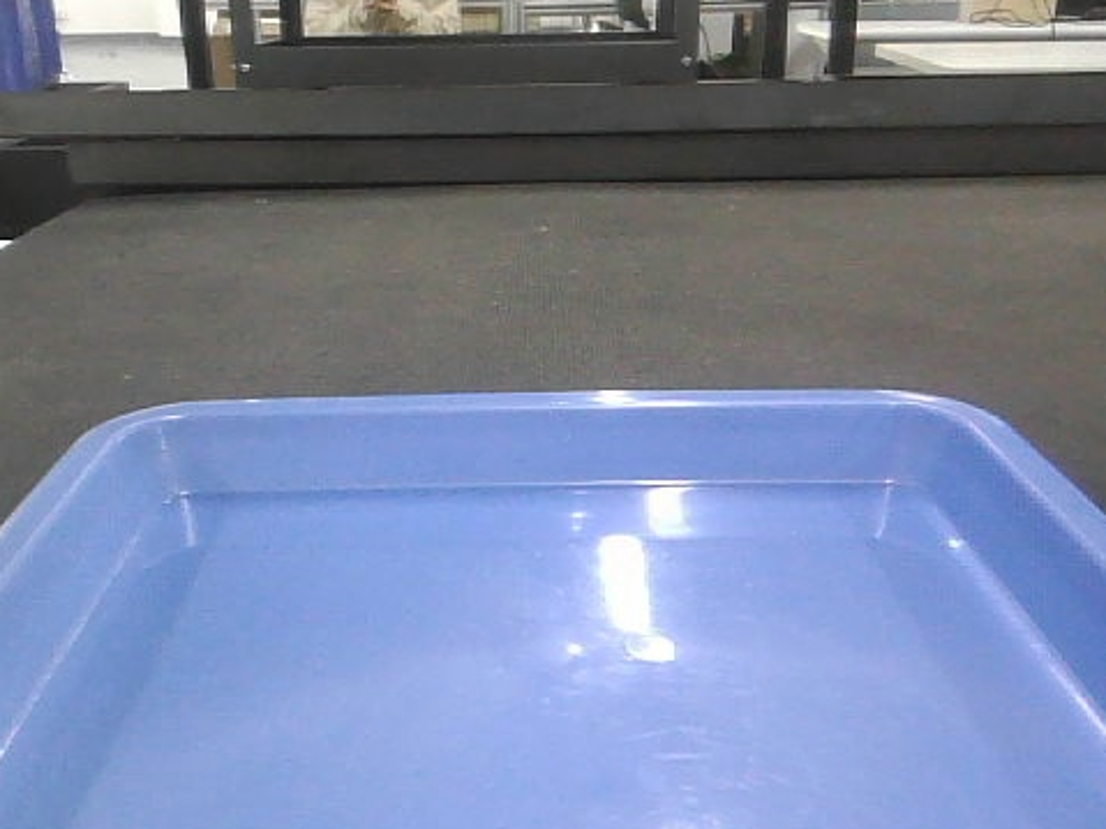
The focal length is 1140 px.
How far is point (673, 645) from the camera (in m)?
0.331
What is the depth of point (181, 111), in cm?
98.2
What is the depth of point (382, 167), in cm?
99.5
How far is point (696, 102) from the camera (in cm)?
95.2
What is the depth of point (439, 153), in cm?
98.2
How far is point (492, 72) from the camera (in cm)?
173.2
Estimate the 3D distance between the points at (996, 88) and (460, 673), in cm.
82.2
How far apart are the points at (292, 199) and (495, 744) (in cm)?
78.4
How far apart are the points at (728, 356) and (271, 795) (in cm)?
37.0
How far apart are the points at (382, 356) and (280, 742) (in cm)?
32.1
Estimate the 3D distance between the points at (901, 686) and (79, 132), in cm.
92.0
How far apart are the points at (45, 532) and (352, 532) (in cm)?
10.3
